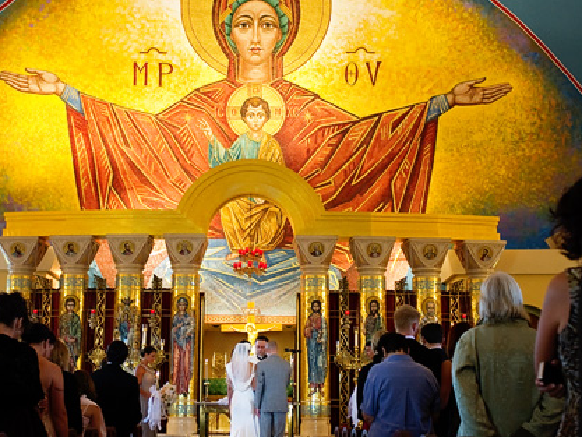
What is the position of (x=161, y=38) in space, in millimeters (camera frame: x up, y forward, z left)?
(3987, 20563, 2873)

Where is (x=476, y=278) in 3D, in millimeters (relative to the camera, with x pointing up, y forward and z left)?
(-1018, 16125, -3158)

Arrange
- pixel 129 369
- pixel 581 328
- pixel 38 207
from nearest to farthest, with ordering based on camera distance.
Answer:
pixel 581 328 < pixel 129 369 < pixel 38 207

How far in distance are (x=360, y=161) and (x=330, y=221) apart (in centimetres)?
541

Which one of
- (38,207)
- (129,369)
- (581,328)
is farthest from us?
(38,207)

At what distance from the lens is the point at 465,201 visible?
20.3 metres

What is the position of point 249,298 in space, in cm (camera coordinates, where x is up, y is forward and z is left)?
(-187, 2214, 99)

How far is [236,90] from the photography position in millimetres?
20858

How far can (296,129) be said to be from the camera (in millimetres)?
20822

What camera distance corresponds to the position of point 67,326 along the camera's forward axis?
50.0ft

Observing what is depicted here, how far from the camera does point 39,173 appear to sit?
19966 millimetres

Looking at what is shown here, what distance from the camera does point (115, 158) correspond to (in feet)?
66.9

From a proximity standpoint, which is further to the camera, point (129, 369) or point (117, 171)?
point (117, 171)

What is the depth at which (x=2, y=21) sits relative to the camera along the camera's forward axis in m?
19.4

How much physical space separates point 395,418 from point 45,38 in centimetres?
1557

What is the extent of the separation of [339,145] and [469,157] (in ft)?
9.23

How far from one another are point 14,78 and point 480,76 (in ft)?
32.8

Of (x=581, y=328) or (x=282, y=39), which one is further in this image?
(x=282, y=39)

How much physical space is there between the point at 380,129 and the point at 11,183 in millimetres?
8022

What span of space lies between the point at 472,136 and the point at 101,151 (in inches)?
318

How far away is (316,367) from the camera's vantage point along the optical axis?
49.0 ft

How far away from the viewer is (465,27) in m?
20.2
